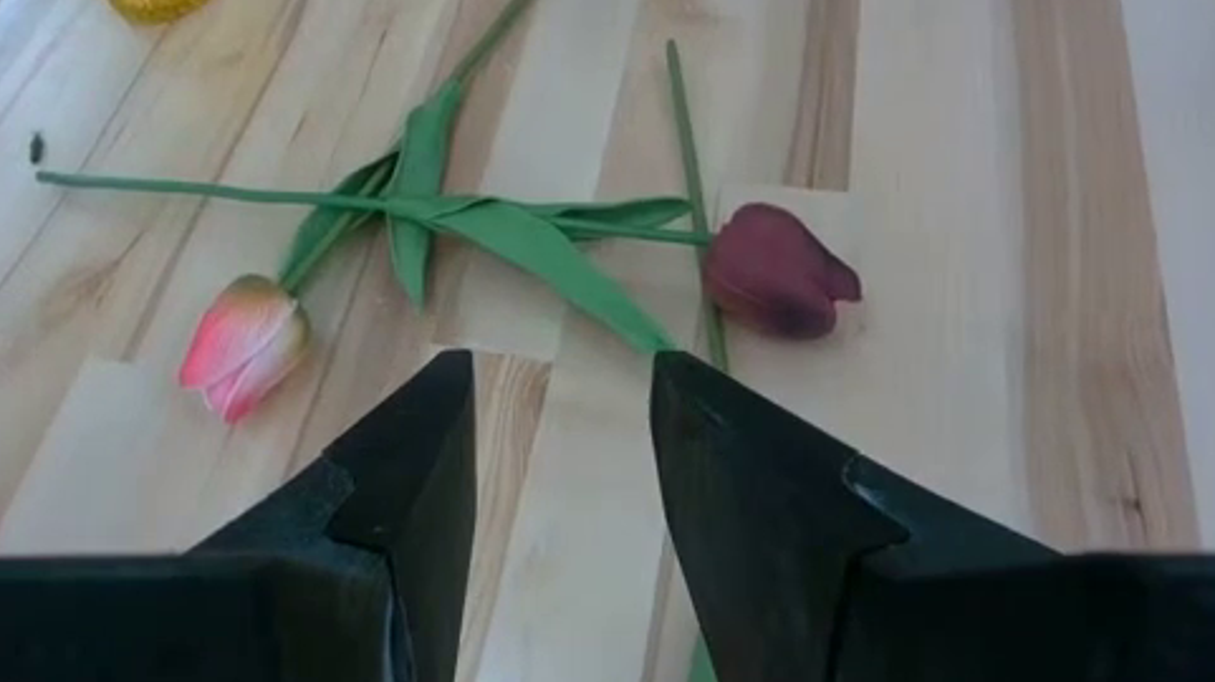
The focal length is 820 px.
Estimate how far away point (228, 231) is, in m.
0.327
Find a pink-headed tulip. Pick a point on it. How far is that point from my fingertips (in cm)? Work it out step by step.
Where the fingertips would meet: pixel (564, 393), depth ≈ 11.0 cm
Pink-headed tulip: pixel (246, 344), depth ≈ 26.4 cm
Forward = object depth − fingertip depth = 26.4 − 11.0 = 15.4 cm
Right of the fingertips ≈ -8.8 cm
Down from the fingertips ≈ 1.1 cm
Distance = √(forward² + right² + down²) = √(15.4² + (-8.8)² + 1.1²) = 17.8 cm
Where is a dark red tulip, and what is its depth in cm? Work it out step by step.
Pixel: (781, 269)
Edge pixels: (721, 230), (829, 329)
Size in the image = √((829 − 721)² + (329 − 230)²) = 147 px
Physical size ≈ 4.3 cm
Depth = focal length × physical size ÷ size in the image = 820 × 4.3 ÷ 147 = 24.0 cm
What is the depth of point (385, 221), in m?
0.315
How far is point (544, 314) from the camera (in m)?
0.281
